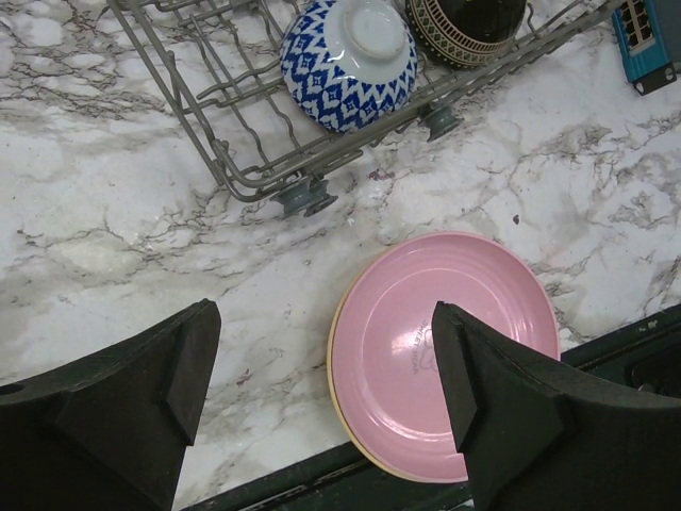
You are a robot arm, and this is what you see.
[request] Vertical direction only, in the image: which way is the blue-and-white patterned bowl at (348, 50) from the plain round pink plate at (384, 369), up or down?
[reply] up
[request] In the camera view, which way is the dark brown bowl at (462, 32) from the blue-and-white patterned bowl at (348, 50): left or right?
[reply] right
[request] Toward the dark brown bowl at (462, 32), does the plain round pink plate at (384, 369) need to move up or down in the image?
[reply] up
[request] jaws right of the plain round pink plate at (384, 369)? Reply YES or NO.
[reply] NO
